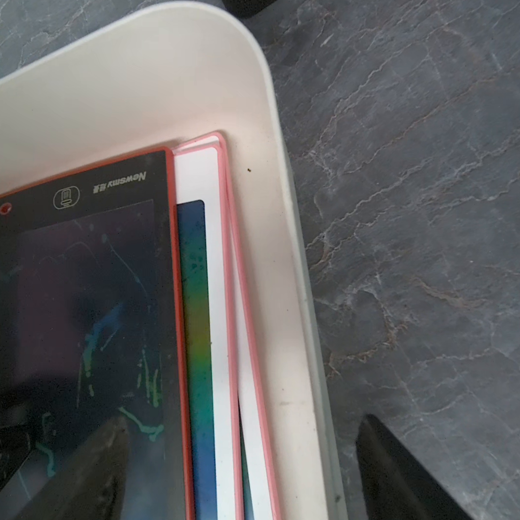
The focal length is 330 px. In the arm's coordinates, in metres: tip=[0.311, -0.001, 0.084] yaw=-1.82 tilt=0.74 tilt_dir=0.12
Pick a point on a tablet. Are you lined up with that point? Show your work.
Tablet: at (80, 360)
Going straight down, the gripper lands at: (285, 405)
Offset right in the image: about -0.113 m
Offset up in the image: about 0.016 m
Image right, in the arm's axes = (cos(yaw), sin(yaw)) = (cos(-1.82), sin(-1.82)) = (-0.247, -0.969)
Image up, in the arm's axes = (-sin(yaw), cos(yaw)) = (0.969, -0.247)
Move = offset right * image right + offset up * image up = -0.113 * (-0.247, -0.969) + 0.016 * (0.969, -0.247) = (0.043, 0.106) m
Target = tip + move = (0.311, -0.001) + (0.043, 0.106) = (0.354, 0.105) m
Distance to move = sqrt(0.043^2 + 0.106^2) = 0.114 m
Lined up (within 0.02 m)? 0.114 >= 0.02, so no
